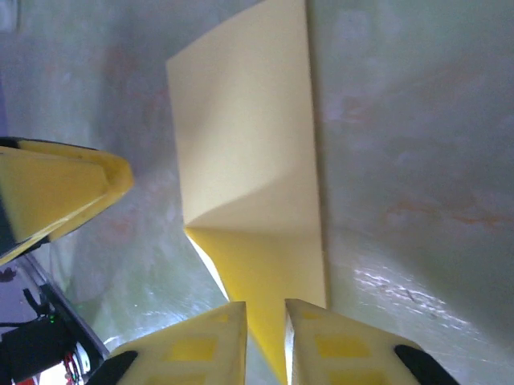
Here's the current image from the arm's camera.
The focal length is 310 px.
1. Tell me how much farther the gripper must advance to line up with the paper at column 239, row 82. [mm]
about 83mm
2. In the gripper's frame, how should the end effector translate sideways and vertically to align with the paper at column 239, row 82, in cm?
1cm left, 6cm up
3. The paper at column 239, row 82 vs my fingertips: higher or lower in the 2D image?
higher
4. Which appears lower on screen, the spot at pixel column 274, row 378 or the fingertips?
the spot at pixel column 274, row 378
